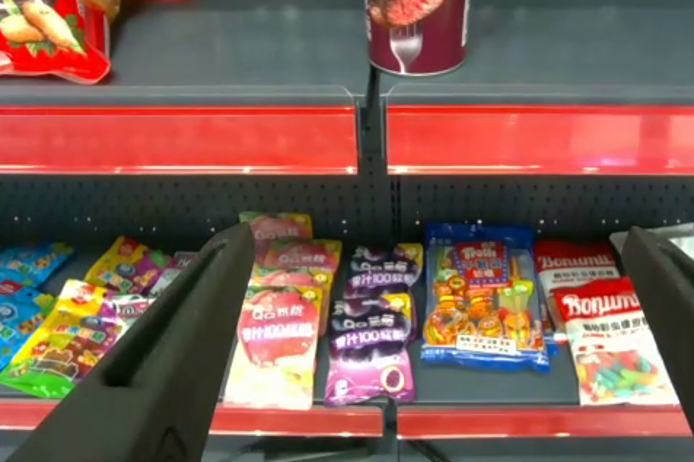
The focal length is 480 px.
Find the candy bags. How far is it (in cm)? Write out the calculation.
Position in the image: (480, 290)
Edges: (426, 294), (539, 298)
Size in pixels = √((539 − 426)² + (298 − 294)²) = 113 px
Physical size ≈ 15.4 cm
Distance = focal length × physical size / size in pixels = 480 × 15.4 / 113 = 65.4 cm
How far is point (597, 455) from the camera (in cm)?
93.7
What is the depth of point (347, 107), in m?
0.277
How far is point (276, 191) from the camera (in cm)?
71.3
